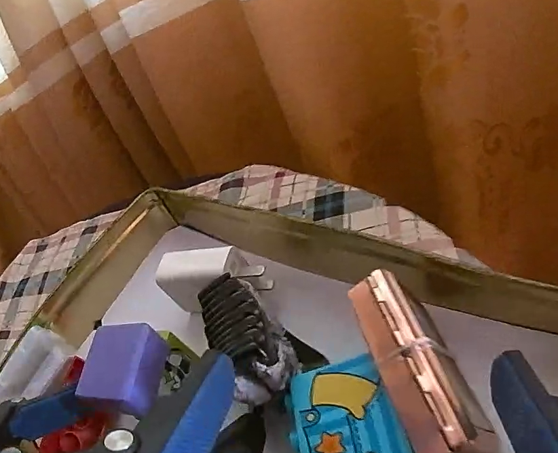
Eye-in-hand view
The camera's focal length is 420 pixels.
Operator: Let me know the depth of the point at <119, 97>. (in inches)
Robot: About 21.1 in.
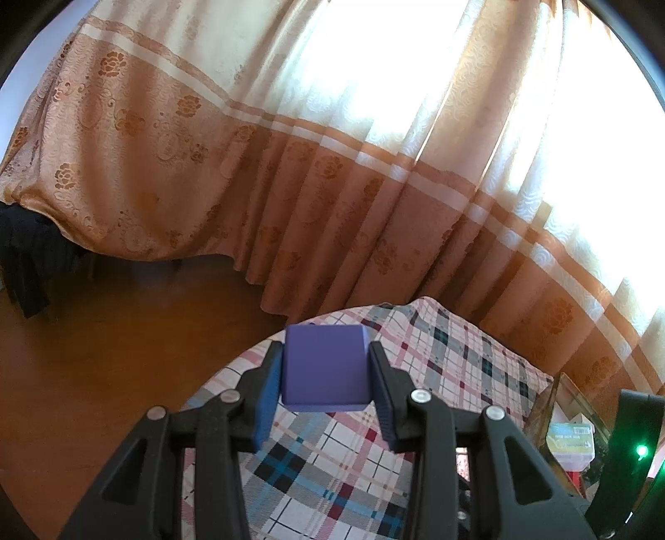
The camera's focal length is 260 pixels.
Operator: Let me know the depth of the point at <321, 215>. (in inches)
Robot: About 29.1 in.
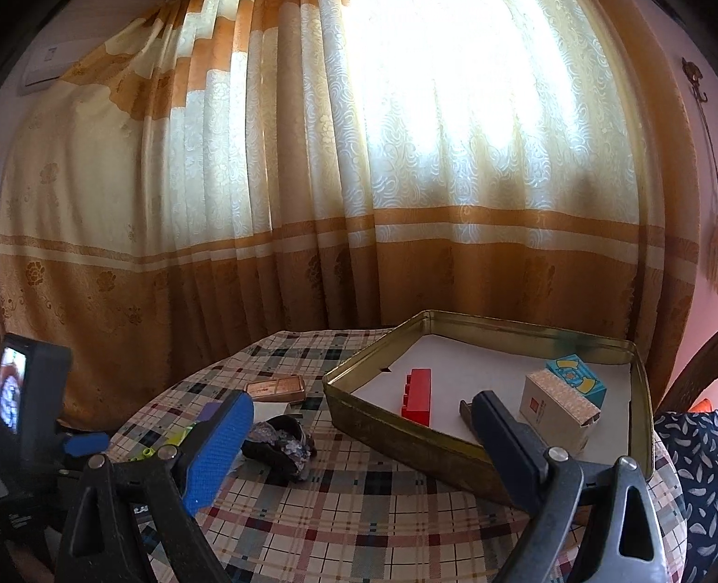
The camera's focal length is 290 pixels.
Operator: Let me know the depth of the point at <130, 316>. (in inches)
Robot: About 33.6 in.
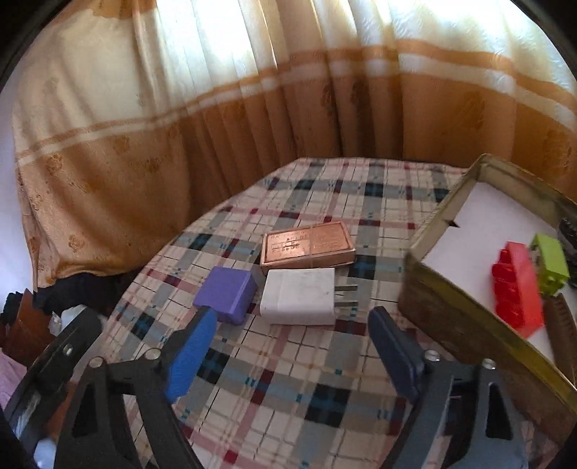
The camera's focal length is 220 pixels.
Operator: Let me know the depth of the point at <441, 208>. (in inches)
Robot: About 5.0 in.
